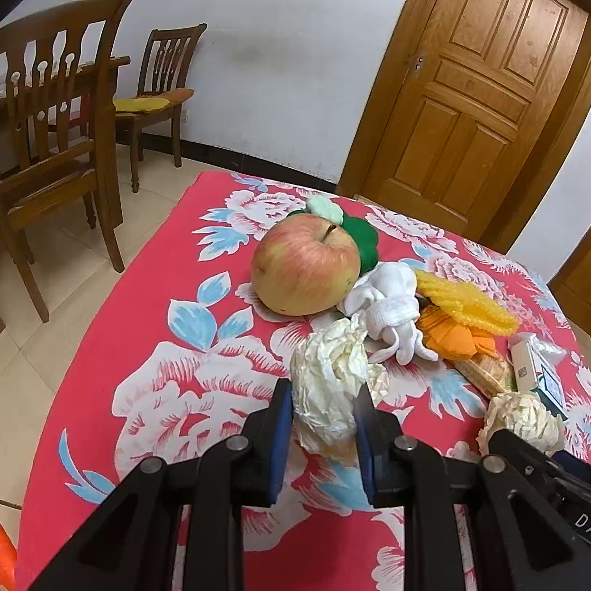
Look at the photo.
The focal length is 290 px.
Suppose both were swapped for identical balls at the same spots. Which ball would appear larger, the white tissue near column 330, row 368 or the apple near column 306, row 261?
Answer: the white tissue
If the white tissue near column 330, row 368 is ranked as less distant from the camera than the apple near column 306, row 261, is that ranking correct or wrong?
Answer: correct
